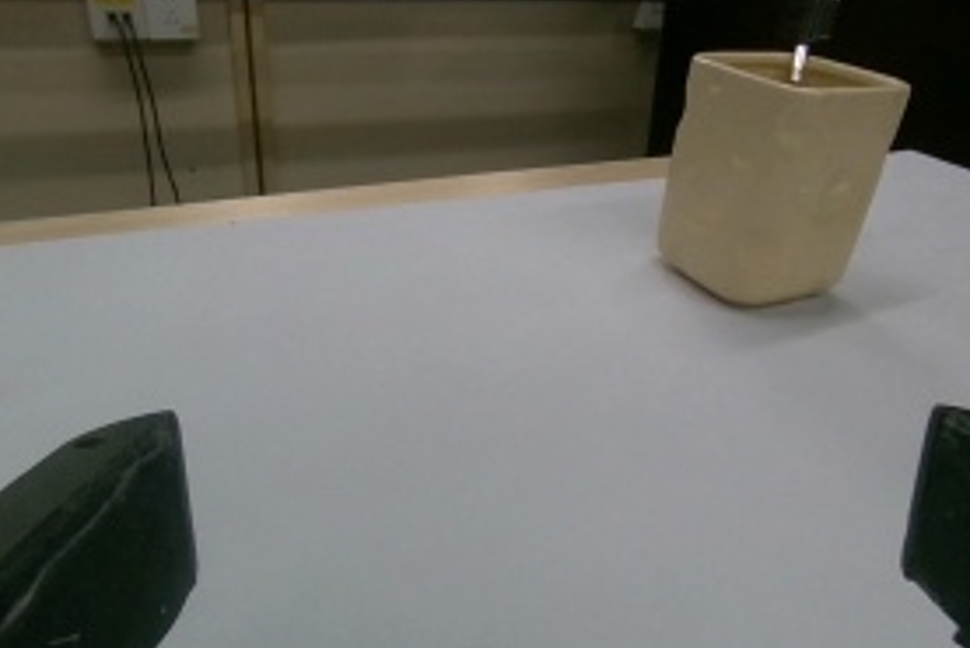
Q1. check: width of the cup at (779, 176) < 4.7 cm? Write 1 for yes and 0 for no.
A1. 0

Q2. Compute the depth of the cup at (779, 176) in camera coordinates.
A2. 13.5 in

